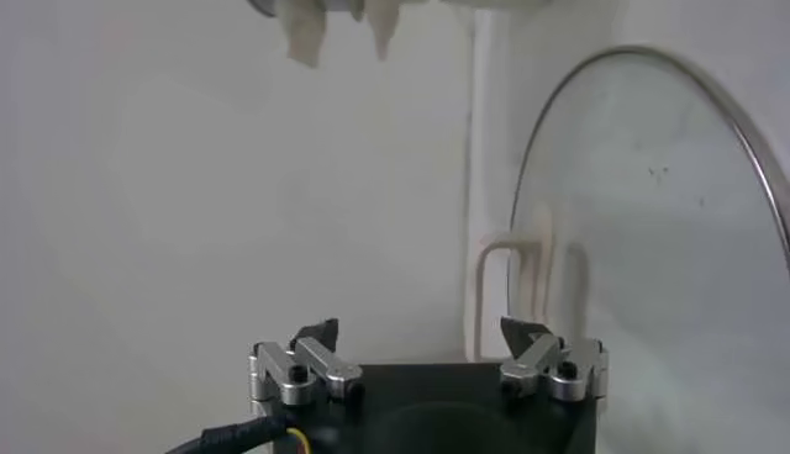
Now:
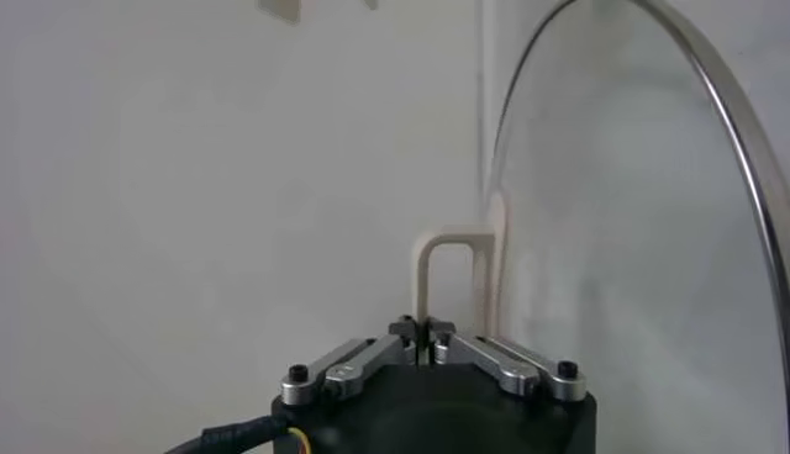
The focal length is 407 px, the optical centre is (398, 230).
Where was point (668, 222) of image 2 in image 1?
[621, 262]
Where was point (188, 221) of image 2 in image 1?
[181, 234]
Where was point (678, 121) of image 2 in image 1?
[630, 183]
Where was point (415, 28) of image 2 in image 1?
[412, 71]
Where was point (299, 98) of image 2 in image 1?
[300, 125]
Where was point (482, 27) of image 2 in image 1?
[473, 75]
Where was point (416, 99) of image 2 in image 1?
[409, 134]
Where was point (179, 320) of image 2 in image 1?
[162, 331]
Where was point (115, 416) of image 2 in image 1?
[83, 427]
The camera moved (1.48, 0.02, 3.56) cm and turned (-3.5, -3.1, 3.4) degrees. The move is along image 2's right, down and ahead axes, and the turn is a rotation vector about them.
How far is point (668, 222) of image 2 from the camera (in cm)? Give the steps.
Match in image 1: (621, 262)
Lens distortion: small
With the camera's turn undone = (621, 262) rotated by (3.5, 3.1, -3.4) degrees = (651, 223)
Parallax in x = 651 - 668 = -17 px
Pixels from centre = 651 - 398 = 253 px
Depth = (focal length · move right - pixels from centre · move ahead) / parallax = (407 · 1.48 - 253 · 3.56) / (-17) = (602.36 - 900.68) / (-17) = -298.32 / (-17) = 17.5 cm
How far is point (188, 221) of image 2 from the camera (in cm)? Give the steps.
Match in image 1: (181, 234)
Lens distortion: small
With the camera's turn undone = (181, 234) rotated by (3.5, 3.1, -3.4) degrees = (208, 221)
Parallax in x = 208 - 188 = 20 px
Pixels from centre = 208 - 398 = -190 px
Depth = (focal length · move right - pixels from centre · move ahead) / parallax = (407 · 1.48 - (-190) · 3.56) / 20 = (602.36 - (-676.4)) / 20 = 1278.76 / 20 = 63.9 cm
